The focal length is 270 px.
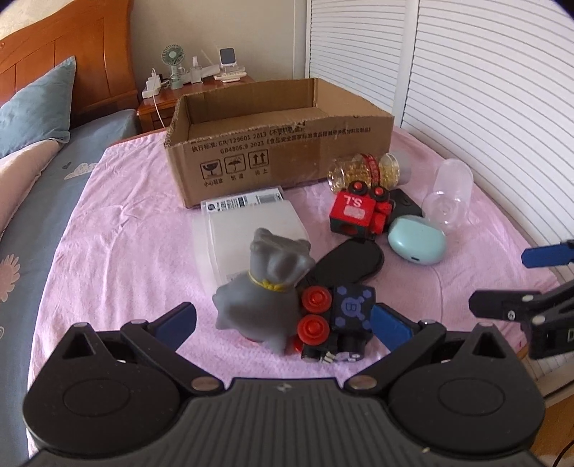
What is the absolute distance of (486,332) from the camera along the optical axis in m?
0.073

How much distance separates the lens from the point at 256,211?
0.688ft

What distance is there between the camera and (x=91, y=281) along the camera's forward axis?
0.211 m

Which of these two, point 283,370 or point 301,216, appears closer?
point 283,370

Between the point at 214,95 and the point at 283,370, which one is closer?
the point at 283,370

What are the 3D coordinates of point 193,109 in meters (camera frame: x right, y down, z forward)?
(-0.159, -0.231, 0.412)

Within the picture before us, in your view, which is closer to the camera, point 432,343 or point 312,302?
point 432,343

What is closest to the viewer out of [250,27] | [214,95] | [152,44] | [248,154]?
[248,154]

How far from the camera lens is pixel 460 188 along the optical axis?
0.259m

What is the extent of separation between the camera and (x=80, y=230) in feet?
0.860

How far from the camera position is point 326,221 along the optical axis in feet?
0.861

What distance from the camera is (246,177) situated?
273 millimetres

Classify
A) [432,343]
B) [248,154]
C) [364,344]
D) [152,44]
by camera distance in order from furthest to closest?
[152,44]
[248,154]
[364,344]
[432,343]

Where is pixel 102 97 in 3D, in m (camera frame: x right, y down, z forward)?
(-0.773, -0.614, 0.820)

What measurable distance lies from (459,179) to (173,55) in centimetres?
114.1

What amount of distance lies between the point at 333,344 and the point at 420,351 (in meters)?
0.087

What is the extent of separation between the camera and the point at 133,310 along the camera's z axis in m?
0.193

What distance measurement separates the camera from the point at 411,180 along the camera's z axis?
31.7 cm

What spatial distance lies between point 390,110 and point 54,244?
0.961 meters

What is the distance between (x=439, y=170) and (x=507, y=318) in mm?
215

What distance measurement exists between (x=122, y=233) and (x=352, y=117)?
278 millimetres

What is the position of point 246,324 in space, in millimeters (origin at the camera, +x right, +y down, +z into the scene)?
(-23, 51, 159)

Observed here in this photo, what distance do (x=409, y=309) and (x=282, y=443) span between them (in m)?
0.179
